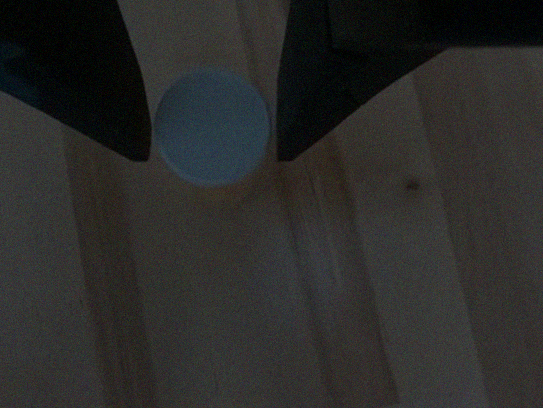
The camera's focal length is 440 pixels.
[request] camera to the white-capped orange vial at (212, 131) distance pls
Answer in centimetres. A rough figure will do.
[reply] Maybe 9 cm.
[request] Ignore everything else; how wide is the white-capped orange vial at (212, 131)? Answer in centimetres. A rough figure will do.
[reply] Probably around 3 cm.
